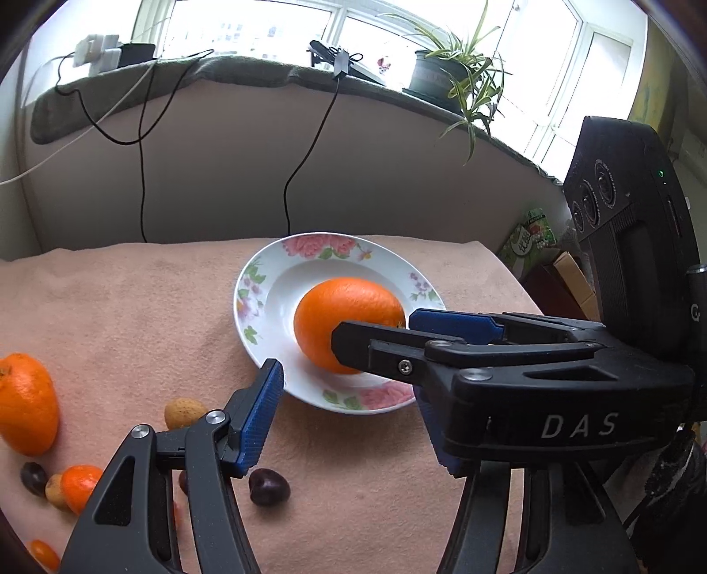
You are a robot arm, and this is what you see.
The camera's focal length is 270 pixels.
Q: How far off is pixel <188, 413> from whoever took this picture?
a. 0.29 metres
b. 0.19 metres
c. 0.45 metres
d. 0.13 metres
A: d
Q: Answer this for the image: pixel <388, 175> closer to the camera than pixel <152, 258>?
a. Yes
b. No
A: b
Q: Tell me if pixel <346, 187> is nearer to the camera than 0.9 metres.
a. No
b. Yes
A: b
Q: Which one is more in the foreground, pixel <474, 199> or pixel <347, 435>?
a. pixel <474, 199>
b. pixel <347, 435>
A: b
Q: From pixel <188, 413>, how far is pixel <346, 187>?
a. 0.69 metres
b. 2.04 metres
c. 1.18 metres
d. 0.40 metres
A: d
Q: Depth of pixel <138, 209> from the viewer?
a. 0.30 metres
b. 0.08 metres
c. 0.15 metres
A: a
